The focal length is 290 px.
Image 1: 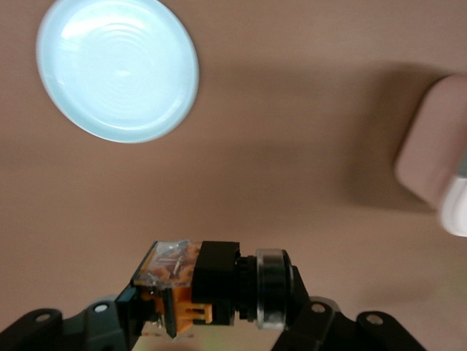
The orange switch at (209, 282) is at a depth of 117 millimetres.
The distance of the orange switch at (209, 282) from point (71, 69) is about 356 millimetres.
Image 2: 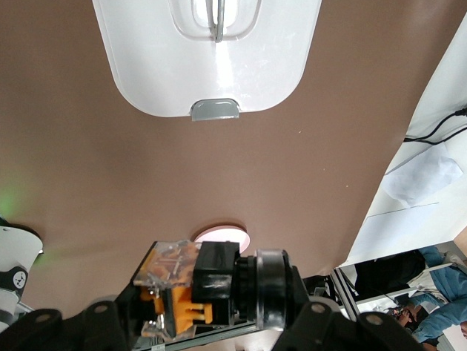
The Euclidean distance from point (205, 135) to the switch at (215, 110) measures 229 millimetres.
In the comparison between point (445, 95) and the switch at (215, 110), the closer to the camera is the switch at (215, 110).
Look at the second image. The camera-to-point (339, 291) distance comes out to 1209 millimetres.
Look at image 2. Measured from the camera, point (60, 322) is 105 millimetres away.
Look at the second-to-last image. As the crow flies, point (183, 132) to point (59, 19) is 195 millimetres.
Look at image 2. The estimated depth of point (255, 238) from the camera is 944 millimetres.
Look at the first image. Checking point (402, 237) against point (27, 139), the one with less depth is point (27, 139).
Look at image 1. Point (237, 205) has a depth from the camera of 490 millimetres.
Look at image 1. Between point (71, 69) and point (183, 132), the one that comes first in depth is point (71, 69).
